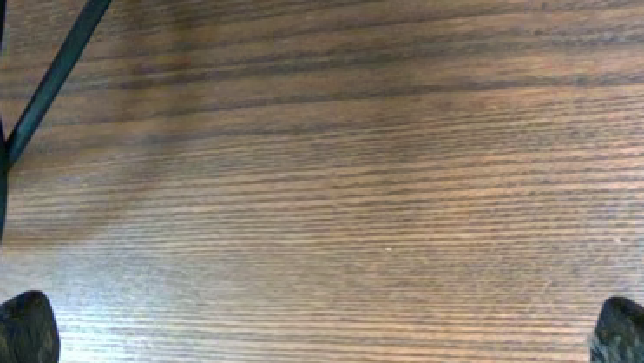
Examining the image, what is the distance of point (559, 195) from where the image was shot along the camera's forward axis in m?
0.154

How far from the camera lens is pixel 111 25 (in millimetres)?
194

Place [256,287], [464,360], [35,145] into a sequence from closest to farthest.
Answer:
1. [464,360]
2. [256,287]
3. [35,145]

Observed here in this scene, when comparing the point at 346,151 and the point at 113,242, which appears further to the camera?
the point at 113,242

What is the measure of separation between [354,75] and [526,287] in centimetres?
7.8

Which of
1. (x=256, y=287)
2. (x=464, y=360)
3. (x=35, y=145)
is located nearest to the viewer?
(x=464, y=360)

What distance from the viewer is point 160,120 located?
0.193 metres

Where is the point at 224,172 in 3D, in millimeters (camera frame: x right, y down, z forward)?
(-32, -3, 188)

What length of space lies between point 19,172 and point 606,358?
0.685 feet

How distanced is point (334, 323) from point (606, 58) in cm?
11.2

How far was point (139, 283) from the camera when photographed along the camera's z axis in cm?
20.8

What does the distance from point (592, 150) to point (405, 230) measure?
57mm

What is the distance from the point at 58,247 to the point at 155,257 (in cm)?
4.4

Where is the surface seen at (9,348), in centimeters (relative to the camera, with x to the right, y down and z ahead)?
(-4.6, 2.4, 8.5)

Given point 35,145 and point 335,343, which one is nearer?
point 335,343

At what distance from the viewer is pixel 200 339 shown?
0.203 m

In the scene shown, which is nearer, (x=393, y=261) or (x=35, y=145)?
(x=393, y=261)

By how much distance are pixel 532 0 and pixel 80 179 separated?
166 mm

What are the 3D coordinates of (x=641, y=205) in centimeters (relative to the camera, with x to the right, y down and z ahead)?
(8.4, 0.6, 14.7)

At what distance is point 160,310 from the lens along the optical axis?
0.207 meters

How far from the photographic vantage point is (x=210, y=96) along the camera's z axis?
185 millimetres

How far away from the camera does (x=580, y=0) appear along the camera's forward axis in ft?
0.469

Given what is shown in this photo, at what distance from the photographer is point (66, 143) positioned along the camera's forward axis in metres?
0.209
